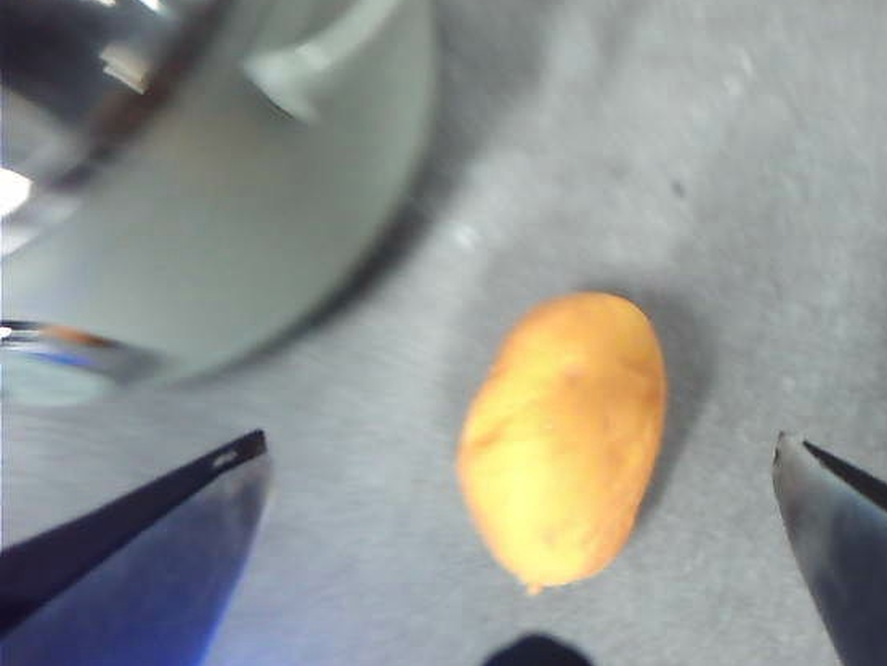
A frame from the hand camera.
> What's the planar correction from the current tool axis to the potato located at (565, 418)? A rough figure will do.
To line the gripper up with the potato located at (565, 418) in its own frame, it should move 1 centimeter to the right and 3 centimeters down.
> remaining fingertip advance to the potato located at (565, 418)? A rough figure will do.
Around 7 centimeters to go.
